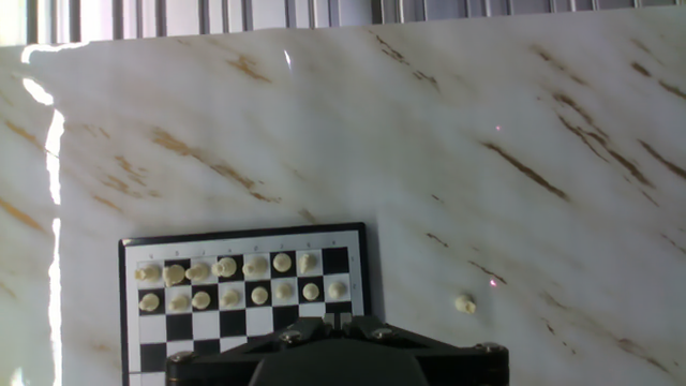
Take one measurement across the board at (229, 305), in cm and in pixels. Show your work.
Real size ≈ 21.1 cm
Edge pixels: (122, 313), (369, 296)
Size in the image = √((369 − 122)² + (313 − 296)²) = 248 px
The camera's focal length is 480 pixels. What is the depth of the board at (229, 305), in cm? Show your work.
Depth = focal length × real size / size in the image = 480 × 21.1 / 248 = 40.8 cm
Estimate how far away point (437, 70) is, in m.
0.446
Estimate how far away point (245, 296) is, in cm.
41.4
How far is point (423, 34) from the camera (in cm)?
44.9
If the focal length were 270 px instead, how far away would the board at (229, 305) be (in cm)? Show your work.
Depth = focal length × real size / size in the image = 270 × 21.1 / 248 = 23.0 cm
